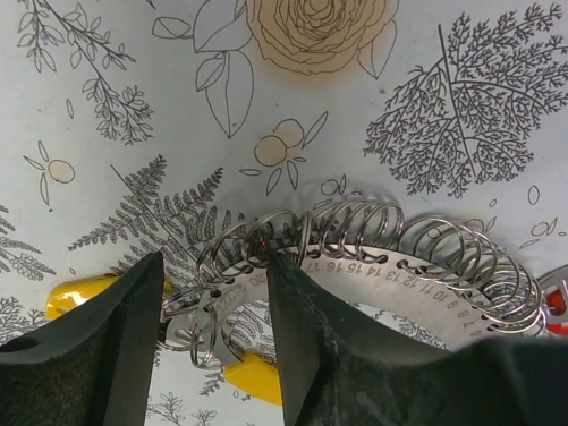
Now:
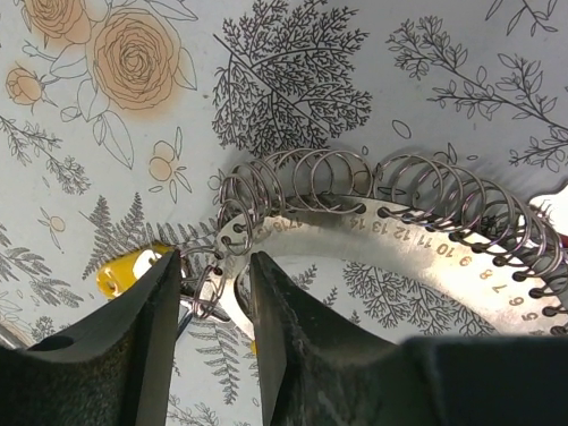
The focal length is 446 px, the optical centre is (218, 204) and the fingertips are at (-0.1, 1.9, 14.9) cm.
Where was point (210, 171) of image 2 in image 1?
[332, 174]
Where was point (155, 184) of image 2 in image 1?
[254, 166]
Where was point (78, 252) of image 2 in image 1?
[80, 215]
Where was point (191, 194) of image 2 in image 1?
[293, 191]
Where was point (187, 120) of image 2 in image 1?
[342, 109]
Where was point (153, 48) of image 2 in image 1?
[357, 1]
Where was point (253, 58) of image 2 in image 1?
[460, 73]
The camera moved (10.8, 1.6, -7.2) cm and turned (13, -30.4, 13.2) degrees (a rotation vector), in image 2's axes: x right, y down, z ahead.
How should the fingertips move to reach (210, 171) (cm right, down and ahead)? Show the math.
Same point in image 1: (332, 174)
Lens distortion: small
Corrected for the turn = (332, 174) rotated by (-13, 30.4, -13.2) degrees = (658, 216)
Shift in x = 658 - 210 = 448 px
Pixels from centre = 658 - 218 = 440 px
Depth = (focal length * move right - pixels from centre * move ahead) / shift = (446 * 10.8 - 440 * (-7.2)) / 448 = (4816.8 - (-3168)) / 448 = 7984.8 / 448 = 17.8 cm
Right of the camera = (x - centre x) * depth / focal length = (210 - 218) * 17.8 / 446 = -0.3 cm
Down from the camera = (y - centre y) * depth / focal length = (171 - 204) * 17.8 / 446 = -1.3 cm
Offset = (right, down, depth) - fingertips = (-0.3, -1.3, 17.8) - (-0.1, 1.9, 14.9) = (-0.2, -3.2, 2.9) cm
Between the fingers? no
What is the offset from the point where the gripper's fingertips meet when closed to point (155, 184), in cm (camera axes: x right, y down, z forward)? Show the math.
Same point in image 1: (254, 166)
Lens distortion: small
Corrected for the turn = (254, 166) rotated by (-13, 30.4, -13.2) degrees = (530, 231)
Shift in x = 530 - 155 = 375 px
Pixels from centre = 530 - 218 = 312 px
Depth = (focal length * move right - pixels from centre * move ahead) / shift = (446 * 10.8 - 312 * (-7.2)) / 375 = (4816.8 - (-2246.4)) / 375 = 7063.2 / 375 = 18.8 cm
Right of the camera = (x - centre x) * depth / focal length = (155 - 218) * 18.8 / 446 = -2.7 cm
Down from the camera = (y - centre y) * depth / focal length = (184 - 204) * 18.8 / 446 = -0.8 cm
Offset = (right, down, depth) - fingertips = (-2.7, -0.8, 18.8) - (-0.1, 1.9, 14.9) = (-2.6, -2.7, 3.9) cm
Between the fingers? no
